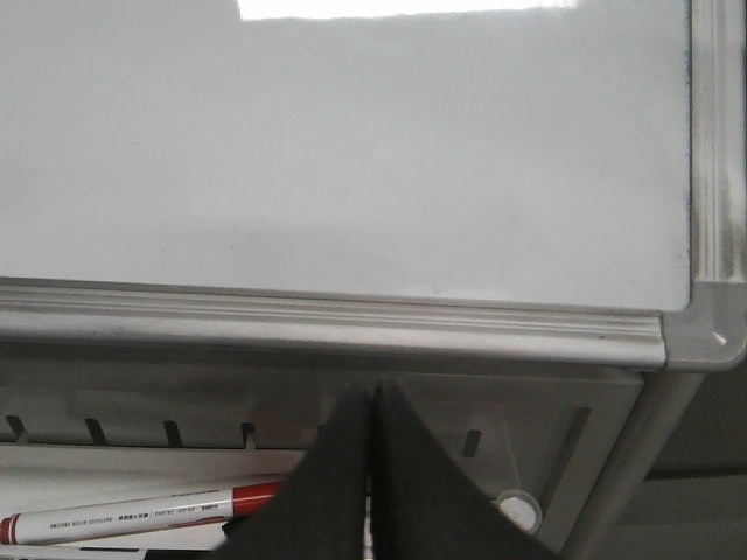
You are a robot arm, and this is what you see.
To line the hand up with the marker near 182,510, how far left or right, and how far up or down?
A: 98 millimeters to the right; 148 millimeters up
B: 98 millimeters to the left; 148 millimeters up
C: 98 millimeters to the left; 148 millimeters down
D: 98 millimeters to the right; 148 millimeters down

C

How far must the end effector move forward until its tips are level with the marker near 182,510?
A: 446 millimeters
B: 135 millimeters
C: 245 millimeters

B

